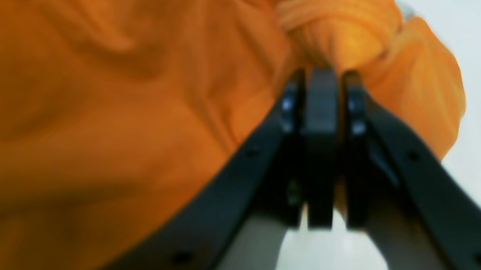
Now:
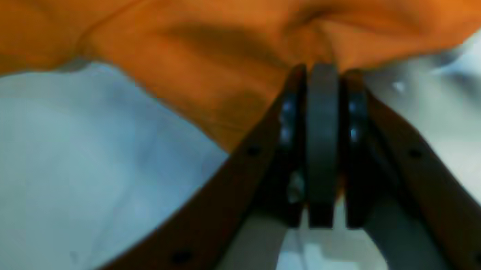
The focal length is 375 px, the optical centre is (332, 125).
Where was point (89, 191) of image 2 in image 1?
out of view
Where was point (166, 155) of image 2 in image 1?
out of view
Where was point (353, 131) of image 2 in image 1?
on the gripper
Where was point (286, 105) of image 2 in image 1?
on the gripper
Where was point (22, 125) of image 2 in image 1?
out of view
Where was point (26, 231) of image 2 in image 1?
out of view
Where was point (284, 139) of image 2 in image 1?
on the gripper
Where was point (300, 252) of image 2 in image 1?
out of view
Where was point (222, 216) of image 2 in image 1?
on the gripper
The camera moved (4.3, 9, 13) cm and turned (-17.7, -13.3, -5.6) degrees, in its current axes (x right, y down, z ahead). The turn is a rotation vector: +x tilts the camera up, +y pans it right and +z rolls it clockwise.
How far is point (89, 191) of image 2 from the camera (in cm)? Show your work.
Match in image 1: out of view, so can't triangulate
Depth ≈ 20.2 cm
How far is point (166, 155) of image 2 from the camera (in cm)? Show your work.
Match in image 1: out of view, so can't triangulate
Depth ≈ 18.4 cm
